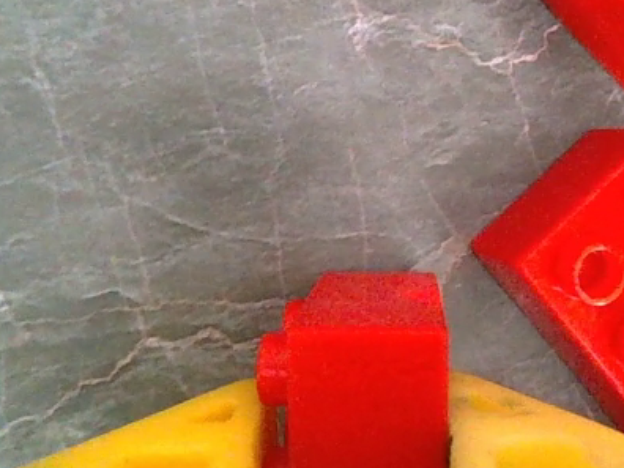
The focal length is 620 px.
Q: Hey, which is nearer the camera, the spot at pixel (336, 356) or the spot at pixel (544, 344)?
A: spot at pixel (336, 356)
Q: camera to the small red lego located at (364, 382) distance pls
[millimetres] Leave out the unit.
A: 75
Q: What depth would a depth sensor at the camera report for the spot at pixel (344, 100), in millimetres? Leave out the unit.
A: 102
Q: Tell me the distance from the camera to the spot at pixel (274, 421). [millimetres] Leave out the unit.
A: 87
Q: How much distance separates the camera from the spot at pixel (252, 241), in millimetres? Leave out the unit.
A: 103
Q: Camera distance of the spot at pixel (620, 361), in millimetres? Leave out the unit.
A: 93
Q: If I'm looking through this camera, how far away is the spot at pixel (594, 89), in millimetres? Leave out the unit.
A: 107
